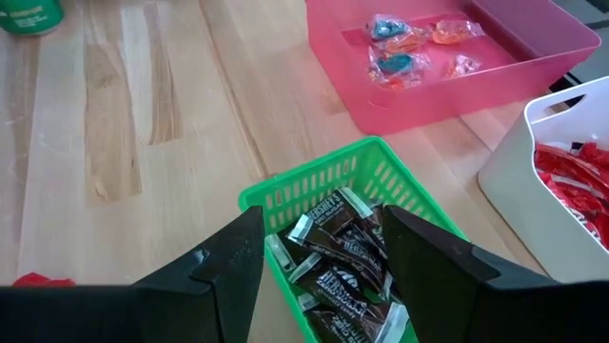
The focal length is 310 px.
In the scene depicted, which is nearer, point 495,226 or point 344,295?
point 344,295

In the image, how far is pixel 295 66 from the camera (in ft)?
1.155

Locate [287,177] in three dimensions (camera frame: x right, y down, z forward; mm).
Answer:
(-10, 5, 205)

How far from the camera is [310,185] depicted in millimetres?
223

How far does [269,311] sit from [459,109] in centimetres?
25.7

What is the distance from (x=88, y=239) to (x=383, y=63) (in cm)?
32.4

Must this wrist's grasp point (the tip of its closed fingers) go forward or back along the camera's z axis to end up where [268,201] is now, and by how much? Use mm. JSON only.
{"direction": "forward", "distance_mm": 101}

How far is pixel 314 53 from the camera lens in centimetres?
36.5

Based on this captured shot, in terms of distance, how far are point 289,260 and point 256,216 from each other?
13.6 centimetres

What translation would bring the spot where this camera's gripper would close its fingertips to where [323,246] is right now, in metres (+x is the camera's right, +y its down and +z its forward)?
(0.003, 0.032, 0.096)

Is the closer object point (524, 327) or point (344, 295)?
point (524, 327)

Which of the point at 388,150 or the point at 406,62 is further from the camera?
the point at 406,62

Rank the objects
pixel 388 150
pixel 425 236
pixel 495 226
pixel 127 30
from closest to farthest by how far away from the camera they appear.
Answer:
pixel 425 236 → pixel 388 150 → pixel 495 226 → pixel 127 30

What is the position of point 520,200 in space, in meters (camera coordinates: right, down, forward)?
(0.167, 0.023, 0.235)

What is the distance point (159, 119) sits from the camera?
0.297 m

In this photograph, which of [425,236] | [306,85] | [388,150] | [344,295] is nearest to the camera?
[425,236]

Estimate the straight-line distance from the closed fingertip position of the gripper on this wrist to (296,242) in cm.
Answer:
9.6

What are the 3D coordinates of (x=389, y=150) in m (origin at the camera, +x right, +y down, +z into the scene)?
(0.062, -0.014, 0.221)

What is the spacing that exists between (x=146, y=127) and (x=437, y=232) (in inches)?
11.14

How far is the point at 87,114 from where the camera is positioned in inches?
11.61

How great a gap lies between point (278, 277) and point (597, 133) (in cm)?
32.2

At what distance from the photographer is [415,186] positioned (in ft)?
0.678

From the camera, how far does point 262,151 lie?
28.4 centimetres

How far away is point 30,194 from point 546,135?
44.9 centimetres

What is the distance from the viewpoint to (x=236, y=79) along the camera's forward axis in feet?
1.093

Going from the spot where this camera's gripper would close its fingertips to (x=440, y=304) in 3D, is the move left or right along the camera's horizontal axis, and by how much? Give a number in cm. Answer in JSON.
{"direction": "right", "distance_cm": 2.2}

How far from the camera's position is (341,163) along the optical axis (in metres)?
0.225
